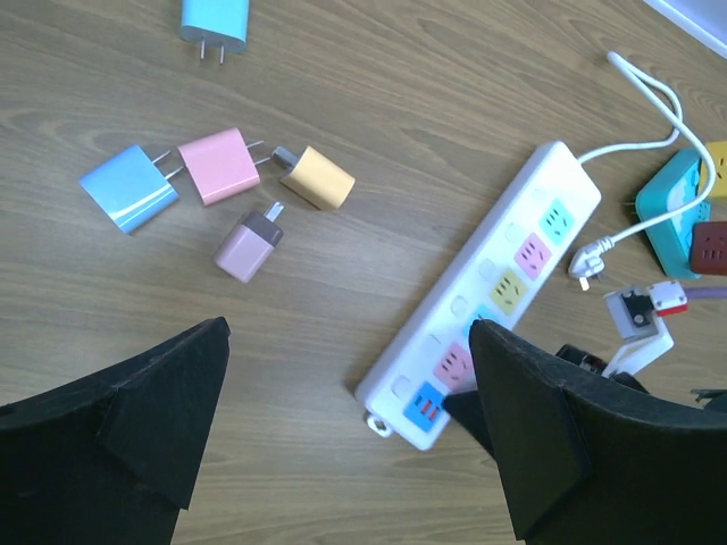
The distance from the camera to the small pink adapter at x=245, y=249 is twenty-nine centimetres.
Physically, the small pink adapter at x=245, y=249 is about six centimetres in length.
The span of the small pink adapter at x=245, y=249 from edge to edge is three centimetres.
